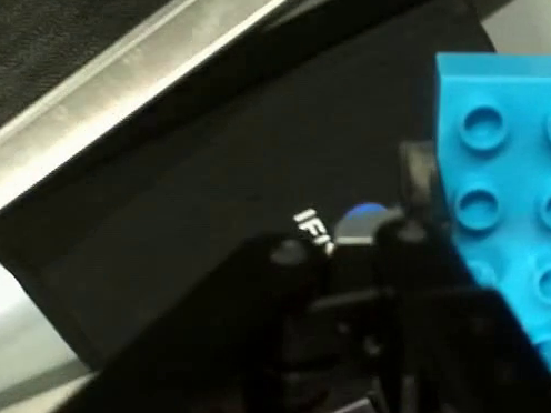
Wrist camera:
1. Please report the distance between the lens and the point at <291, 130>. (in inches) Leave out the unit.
11.7
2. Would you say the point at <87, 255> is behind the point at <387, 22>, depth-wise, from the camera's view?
yes
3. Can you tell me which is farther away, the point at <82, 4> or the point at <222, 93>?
point at <82, 4>
